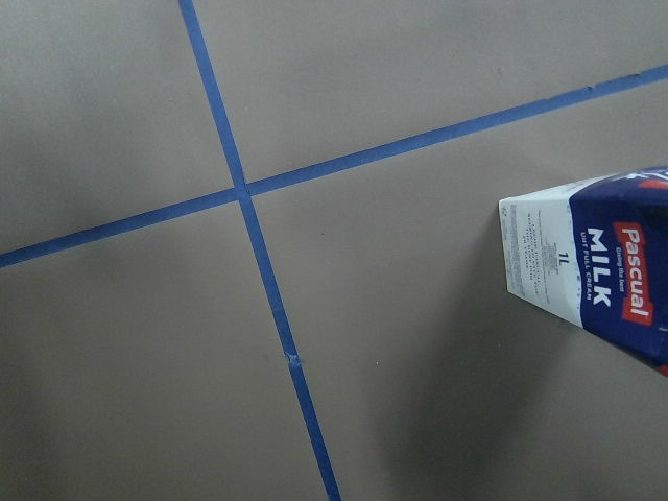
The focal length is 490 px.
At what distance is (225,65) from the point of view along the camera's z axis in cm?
35.2

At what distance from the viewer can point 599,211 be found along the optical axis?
228 millimetres

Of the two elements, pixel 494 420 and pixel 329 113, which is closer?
pixel 329 113

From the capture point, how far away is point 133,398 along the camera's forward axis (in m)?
0.38

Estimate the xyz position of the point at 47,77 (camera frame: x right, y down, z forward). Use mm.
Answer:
(-211, -129, 355)

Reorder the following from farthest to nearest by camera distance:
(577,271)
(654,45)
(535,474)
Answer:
(535,474) → (654,45) → (577,271)

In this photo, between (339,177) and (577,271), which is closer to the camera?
(577,271)

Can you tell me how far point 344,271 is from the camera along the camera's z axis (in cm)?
36.7

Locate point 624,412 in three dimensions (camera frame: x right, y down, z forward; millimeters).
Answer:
(225, 124, 375)

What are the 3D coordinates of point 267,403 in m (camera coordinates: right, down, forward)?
(-0.052, 0.117, 0.378)

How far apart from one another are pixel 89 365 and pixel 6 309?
0.08m

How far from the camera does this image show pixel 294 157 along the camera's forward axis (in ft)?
1.18

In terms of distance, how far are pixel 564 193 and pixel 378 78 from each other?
0.523 feet

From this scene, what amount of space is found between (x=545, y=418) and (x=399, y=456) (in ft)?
0.39

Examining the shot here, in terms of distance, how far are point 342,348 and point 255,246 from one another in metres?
0.10

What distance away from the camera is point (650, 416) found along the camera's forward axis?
0.38m

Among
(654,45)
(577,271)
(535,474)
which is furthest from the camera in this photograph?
(535,474)

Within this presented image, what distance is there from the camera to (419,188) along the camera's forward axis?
1.180 ft

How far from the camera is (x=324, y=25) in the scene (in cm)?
34.8

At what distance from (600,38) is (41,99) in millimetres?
409

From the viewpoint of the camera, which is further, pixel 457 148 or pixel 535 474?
pixel 535 474

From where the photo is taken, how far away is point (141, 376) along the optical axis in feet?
1.24

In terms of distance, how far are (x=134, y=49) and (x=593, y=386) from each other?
16.81 inches
